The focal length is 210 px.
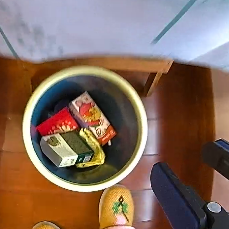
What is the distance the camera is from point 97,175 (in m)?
0.445

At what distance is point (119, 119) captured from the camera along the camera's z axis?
0.499 metres

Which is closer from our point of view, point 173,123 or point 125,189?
point 125,189

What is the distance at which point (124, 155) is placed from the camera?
0.453 m

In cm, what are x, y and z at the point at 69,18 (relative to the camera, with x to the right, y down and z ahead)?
(-2.2, -5.1, 10.0)

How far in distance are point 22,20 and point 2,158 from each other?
0.553 meters

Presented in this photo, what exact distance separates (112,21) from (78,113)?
0.370 m

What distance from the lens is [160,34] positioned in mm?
122

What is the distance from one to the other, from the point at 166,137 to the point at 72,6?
2.161 ft

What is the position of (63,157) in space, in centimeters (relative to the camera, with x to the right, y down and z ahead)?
(-10.2, 8.8, 40.9)

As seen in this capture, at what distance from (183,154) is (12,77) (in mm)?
633

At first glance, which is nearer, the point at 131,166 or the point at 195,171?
the point at 131,166

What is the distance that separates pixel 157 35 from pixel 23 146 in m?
0.546

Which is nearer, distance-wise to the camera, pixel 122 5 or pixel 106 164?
pixel 122 5

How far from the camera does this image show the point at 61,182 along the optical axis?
35.4 cm

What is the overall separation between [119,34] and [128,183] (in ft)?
1.914

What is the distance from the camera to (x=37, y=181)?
56.4 cm

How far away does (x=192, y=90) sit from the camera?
75.7cm

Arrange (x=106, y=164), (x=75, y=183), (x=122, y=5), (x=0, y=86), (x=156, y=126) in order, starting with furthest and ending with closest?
(x=156, y=126) > (x=0, y=86) > (x=106, y=164) > (x=75, y=183) > (x=122, y=5)

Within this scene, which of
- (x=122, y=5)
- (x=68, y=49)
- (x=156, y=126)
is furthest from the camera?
(x=156, y=126)

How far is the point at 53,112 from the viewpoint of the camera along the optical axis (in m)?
0.476

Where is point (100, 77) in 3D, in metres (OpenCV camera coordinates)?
(-0.028, -0.075, 0.422)

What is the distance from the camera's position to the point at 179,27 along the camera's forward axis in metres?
0.114
